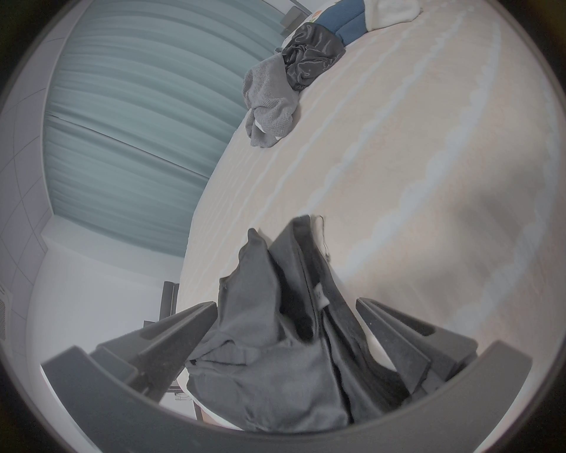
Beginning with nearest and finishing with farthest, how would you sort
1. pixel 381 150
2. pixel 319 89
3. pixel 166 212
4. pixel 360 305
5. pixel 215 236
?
pixel 360 305, pixel 381 150, pixel 319 89, pixel 215 236, pixel 166 212

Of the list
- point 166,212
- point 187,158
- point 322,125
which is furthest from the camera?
point 166,212

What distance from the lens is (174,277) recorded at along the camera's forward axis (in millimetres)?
2028

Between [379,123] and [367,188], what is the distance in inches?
2.89

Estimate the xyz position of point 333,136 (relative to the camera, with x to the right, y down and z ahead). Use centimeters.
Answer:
(6.0, -10.8, 16.1)

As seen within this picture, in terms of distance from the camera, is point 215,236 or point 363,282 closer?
point 363,282

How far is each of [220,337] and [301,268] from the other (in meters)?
0.21

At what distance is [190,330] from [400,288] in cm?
12.1

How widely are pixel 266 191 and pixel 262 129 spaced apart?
6.69 inches

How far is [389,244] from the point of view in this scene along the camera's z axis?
89mm

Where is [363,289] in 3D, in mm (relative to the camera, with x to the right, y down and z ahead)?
(56, 44, 94)

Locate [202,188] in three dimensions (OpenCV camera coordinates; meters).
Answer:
(-0.916, -0.437, 1.587)

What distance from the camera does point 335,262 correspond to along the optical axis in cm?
11.8

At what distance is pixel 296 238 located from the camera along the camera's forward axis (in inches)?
5.38

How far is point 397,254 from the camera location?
83 mm

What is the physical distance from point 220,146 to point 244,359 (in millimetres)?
1606

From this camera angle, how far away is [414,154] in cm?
8.6

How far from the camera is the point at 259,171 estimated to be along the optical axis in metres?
0.31

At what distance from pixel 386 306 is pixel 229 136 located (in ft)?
5.29

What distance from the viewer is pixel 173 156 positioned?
1.25 metres

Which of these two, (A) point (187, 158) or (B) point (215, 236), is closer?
(B) point (215, 236)

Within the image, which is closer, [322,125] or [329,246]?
[329,246]

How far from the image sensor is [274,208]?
213 mm
